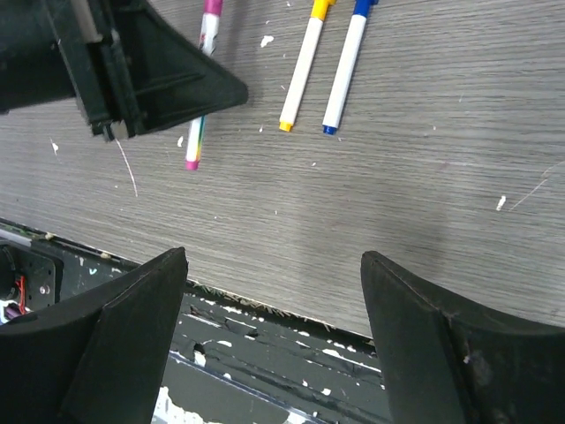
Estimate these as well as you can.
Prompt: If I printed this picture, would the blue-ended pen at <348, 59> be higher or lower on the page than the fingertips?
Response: higher

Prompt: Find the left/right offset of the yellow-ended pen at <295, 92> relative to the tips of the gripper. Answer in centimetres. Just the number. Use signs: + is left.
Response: -1.4

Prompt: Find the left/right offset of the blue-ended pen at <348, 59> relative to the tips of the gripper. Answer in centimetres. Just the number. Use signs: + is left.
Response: -4.5

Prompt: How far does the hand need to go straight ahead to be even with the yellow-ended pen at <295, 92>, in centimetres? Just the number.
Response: 12.9

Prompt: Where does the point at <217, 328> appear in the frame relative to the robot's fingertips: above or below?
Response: below

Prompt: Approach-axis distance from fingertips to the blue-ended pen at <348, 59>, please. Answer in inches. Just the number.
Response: 5.0

